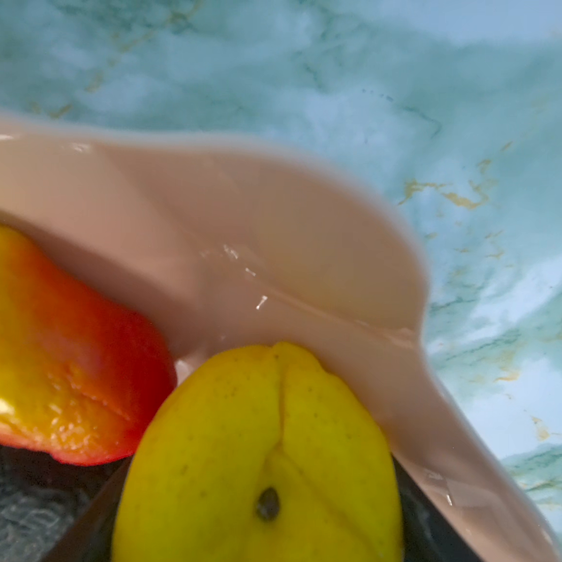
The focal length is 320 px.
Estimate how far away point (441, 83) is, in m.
0.093
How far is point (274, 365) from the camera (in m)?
0.078
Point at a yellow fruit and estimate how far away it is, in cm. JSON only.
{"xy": [257, 478], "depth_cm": 6.4}
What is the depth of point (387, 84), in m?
0.093
